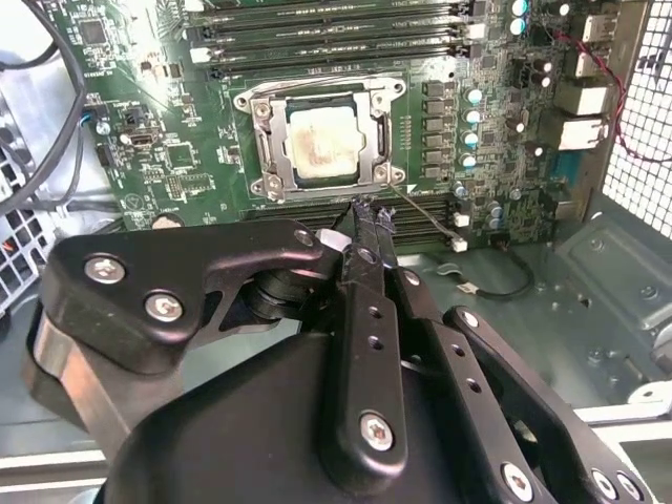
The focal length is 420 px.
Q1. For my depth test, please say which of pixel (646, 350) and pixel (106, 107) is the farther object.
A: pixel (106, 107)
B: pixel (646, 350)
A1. A: pixel (106, 107)

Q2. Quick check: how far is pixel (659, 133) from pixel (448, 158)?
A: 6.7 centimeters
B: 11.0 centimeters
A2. B: 11.0 centimeters

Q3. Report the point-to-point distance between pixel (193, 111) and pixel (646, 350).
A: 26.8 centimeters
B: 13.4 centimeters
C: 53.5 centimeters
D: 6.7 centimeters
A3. A: 26.8 centimeters

